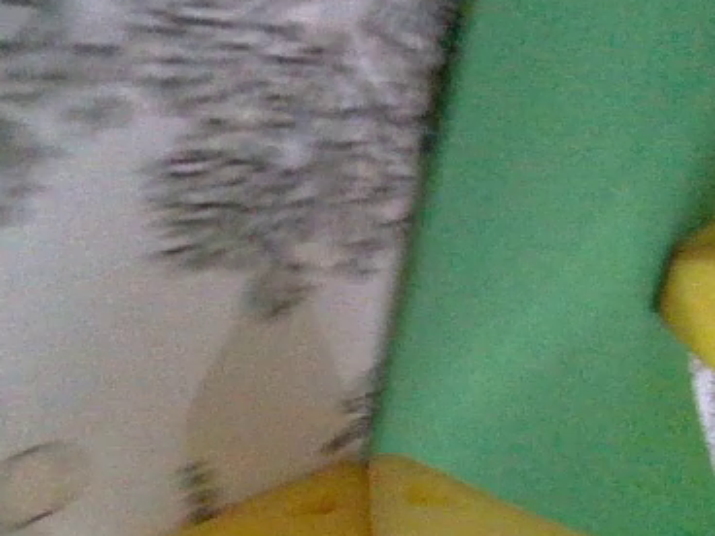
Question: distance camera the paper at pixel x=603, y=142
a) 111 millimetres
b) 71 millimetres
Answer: a

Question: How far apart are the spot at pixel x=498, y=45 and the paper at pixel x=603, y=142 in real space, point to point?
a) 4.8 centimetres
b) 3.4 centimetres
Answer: b

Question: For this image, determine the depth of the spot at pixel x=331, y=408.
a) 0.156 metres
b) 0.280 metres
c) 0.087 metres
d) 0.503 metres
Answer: c

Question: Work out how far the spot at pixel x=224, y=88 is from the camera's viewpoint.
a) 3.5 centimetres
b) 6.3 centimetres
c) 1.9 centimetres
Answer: b

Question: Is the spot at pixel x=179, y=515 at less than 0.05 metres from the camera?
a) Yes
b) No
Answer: b

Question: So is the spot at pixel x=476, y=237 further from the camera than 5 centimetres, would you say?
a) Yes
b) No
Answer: a

